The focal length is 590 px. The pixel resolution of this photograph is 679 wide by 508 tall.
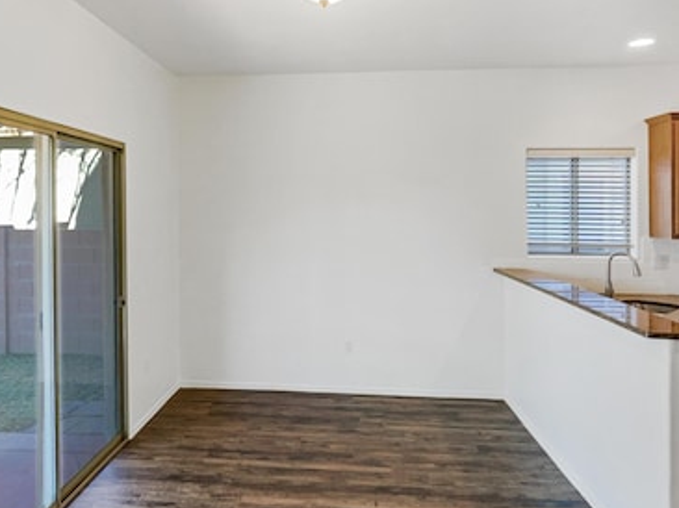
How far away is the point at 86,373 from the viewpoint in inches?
141

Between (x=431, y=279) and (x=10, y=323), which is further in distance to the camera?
(x=431, y=279)

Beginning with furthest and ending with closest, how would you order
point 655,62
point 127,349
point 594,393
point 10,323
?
point 655,62 → point 127,349 → point 594,393 → point 10,323

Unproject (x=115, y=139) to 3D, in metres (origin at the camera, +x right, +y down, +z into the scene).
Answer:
(-1.53, -0.77, 3.96)

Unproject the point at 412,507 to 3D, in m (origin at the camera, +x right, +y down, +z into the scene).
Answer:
(0.40, 1.42, 3.22)

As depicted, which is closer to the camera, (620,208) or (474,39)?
(474,39)

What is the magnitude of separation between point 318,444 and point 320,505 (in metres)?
0.93

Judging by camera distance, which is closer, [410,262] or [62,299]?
[62,299]

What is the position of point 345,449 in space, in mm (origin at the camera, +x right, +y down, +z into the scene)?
(39, 1375, 4037)

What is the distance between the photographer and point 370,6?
365cm

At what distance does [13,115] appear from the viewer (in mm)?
2714

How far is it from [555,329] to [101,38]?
350 centimetres

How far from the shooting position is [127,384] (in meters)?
4.12

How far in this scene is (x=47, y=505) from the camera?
9.78 feet

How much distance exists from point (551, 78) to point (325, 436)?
3570mm

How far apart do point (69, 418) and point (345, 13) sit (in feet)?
9.80

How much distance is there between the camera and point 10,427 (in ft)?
9.10

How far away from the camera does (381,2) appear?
11.8 ft

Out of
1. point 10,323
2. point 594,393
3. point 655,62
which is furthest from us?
point 655,62

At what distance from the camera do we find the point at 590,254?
5.33 m

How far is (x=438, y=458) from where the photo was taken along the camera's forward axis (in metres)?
3.92

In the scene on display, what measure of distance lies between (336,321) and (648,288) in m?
2.68

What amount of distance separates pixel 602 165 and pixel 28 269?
4666 mm
